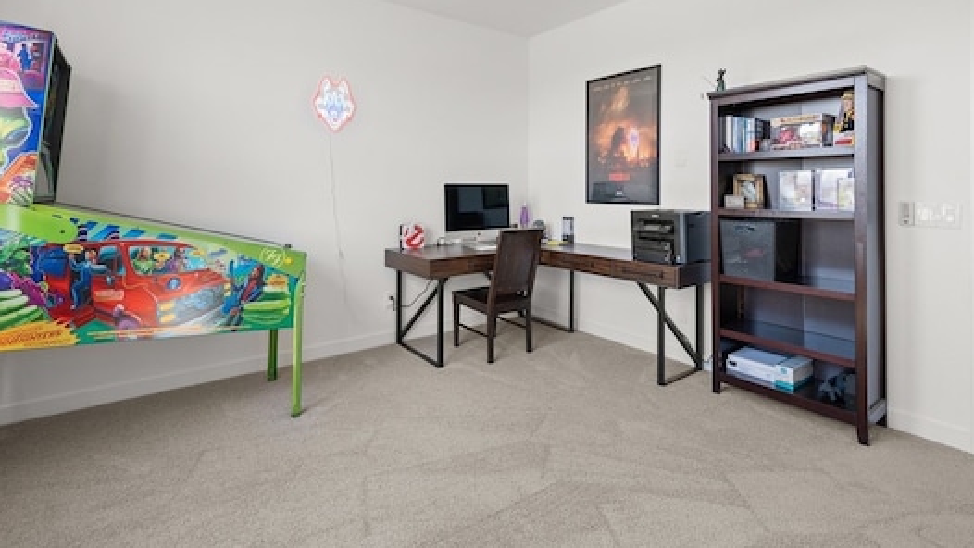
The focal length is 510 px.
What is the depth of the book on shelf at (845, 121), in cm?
259.6
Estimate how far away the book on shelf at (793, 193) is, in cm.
278.5
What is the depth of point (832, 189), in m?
2.664
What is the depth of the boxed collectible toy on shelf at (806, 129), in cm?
272.1
